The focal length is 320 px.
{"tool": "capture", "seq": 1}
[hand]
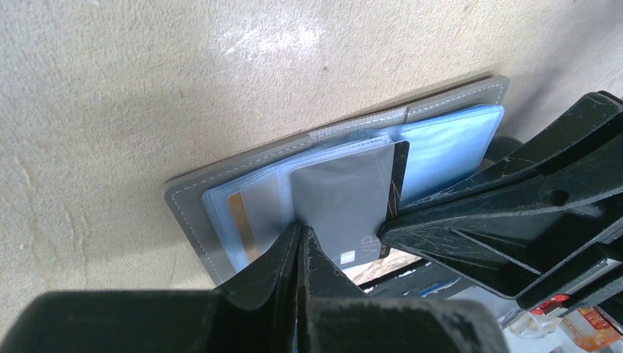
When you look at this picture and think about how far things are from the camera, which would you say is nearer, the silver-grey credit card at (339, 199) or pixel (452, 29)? pixel (452, 29)
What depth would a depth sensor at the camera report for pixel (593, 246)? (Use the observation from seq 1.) 13.9 centimetres
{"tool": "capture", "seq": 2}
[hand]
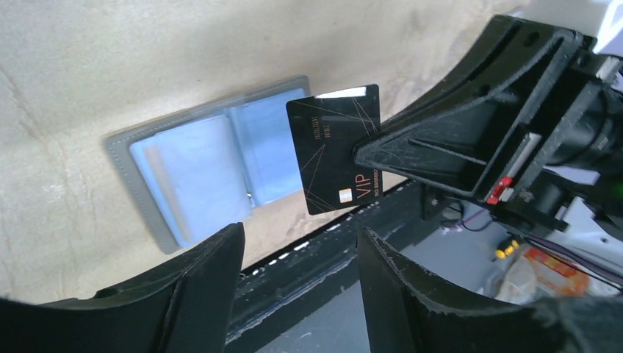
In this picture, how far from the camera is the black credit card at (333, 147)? 19.2 centimetres
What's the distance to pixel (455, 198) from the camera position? 49.9 centimetres
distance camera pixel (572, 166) 20.8 centimetres
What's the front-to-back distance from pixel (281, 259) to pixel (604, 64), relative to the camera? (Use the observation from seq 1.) 9.6 centimetres
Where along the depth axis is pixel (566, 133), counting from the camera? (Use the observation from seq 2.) 17.1 centimetres
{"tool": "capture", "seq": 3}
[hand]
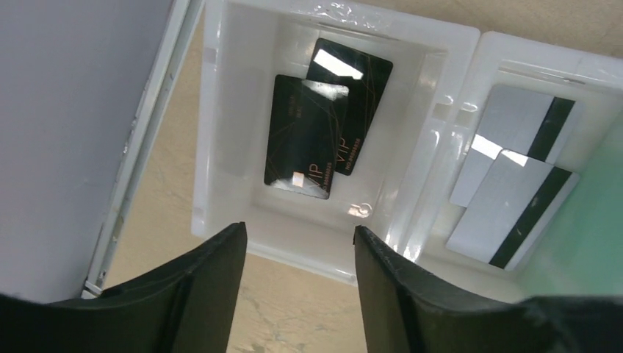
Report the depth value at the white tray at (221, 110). 16.9 centimetres
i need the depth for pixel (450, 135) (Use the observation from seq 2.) 19.0 centimetres
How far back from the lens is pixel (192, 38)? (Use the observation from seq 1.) 8.5 centimetres
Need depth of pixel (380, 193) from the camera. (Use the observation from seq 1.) 15.3 centimetres
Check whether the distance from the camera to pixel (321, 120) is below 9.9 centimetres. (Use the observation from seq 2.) no
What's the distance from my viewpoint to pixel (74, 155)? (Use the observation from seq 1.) 9.1 centimetres
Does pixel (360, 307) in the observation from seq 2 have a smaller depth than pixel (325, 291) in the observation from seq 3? no
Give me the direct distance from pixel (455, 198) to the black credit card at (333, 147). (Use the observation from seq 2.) 37.5 centimetres
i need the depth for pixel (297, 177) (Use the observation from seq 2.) 29.6 centimetres
